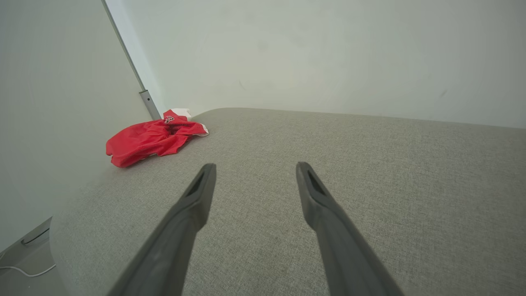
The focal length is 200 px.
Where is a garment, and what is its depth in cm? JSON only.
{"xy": [150, 140], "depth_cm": 40.1}
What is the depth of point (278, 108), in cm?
67.7
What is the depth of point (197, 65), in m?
0.796
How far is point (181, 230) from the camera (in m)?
0.069
